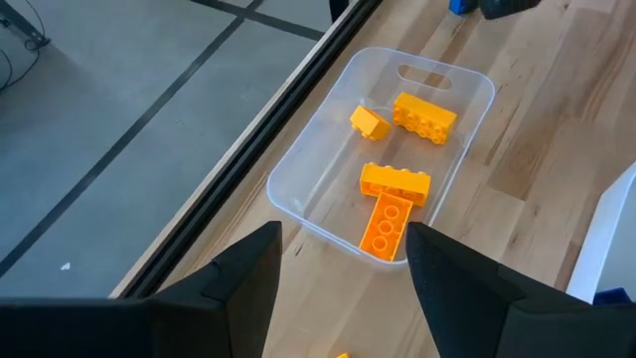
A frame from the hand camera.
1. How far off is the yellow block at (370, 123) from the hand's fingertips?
From the end effector fingertips to the yellow block at (370, 123) it is 251 mm.
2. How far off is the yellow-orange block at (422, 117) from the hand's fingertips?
From the end effector fingertips to the yellow-orange block at (422, 117) it is 265 mm.
